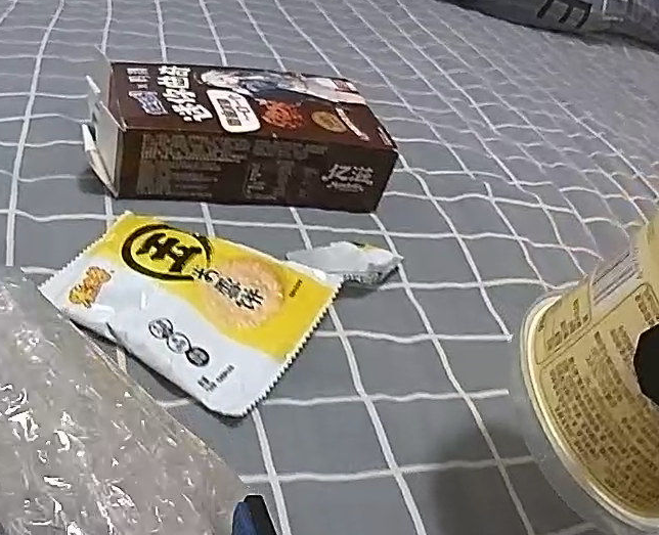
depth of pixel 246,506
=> Estimated at 10.7 cm.
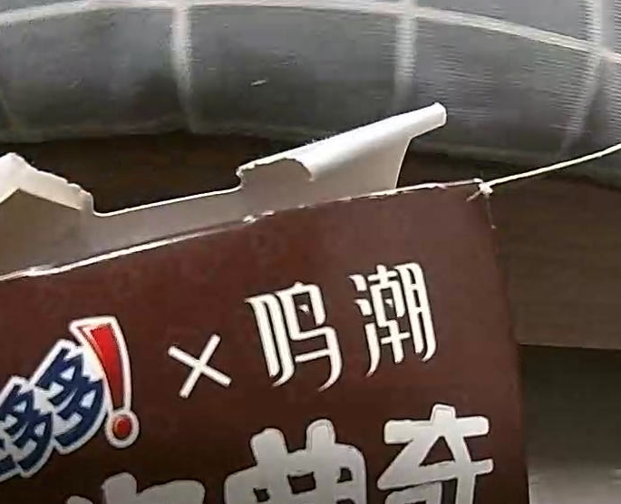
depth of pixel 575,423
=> Estimated at 56.7 cm.
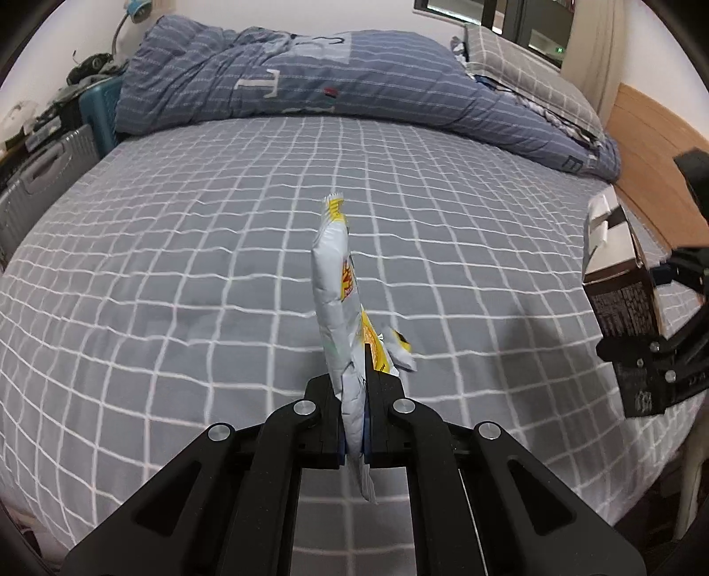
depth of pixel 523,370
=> Estimated at 20.8 cm.
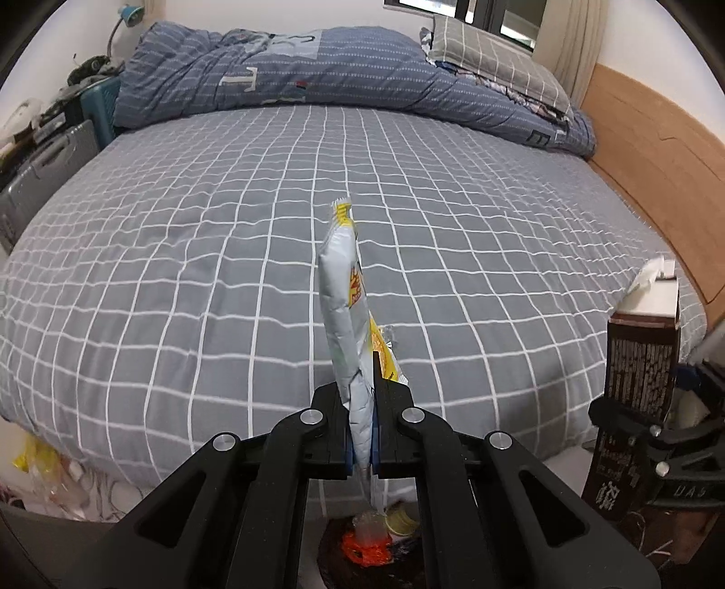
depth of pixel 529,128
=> Estimated at 77.1 cm.
